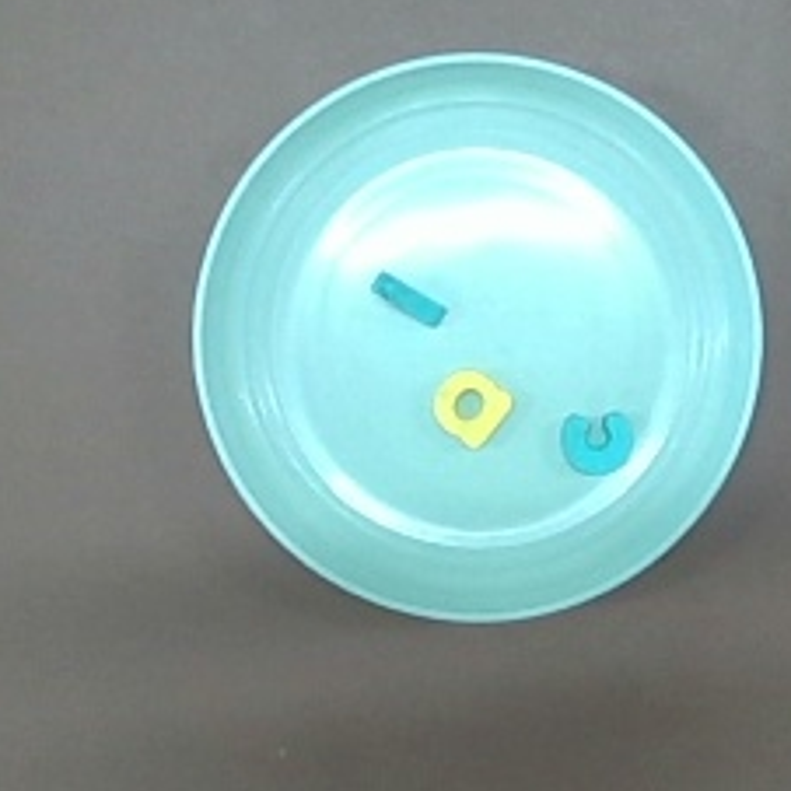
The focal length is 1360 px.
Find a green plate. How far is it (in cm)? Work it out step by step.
Position in the image: (477, 313)
Opposite edges: (278, 537), (676, 138)
Apparent size = √((676 - 278)² + (537 - 138)²) = 564 px
Actual size ≈ 19.6 cm
Distance from the camera = focal length · actual size / apparent size = 1360 · 19.6 / 564 = 47.3 cm
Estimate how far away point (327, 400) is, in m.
0.490
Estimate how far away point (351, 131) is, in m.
0.474
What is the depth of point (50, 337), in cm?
49.7
